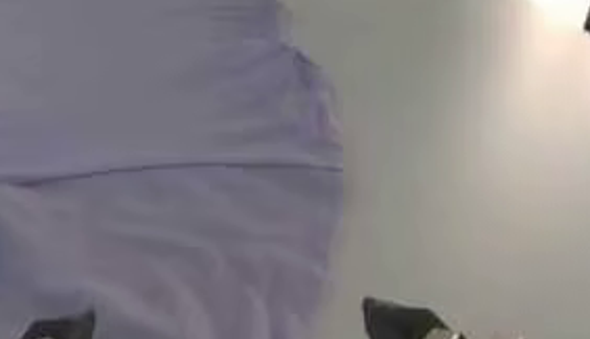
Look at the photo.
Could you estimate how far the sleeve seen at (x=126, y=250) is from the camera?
28.3 cm
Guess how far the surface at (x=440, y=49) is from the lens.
52.5 cm
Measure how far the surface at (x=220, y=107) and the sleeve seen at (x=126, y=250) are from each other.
14.4 cm
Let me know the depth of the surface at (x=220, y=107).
40.6 cm
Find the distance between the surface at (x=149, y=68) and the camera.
44.3 cm
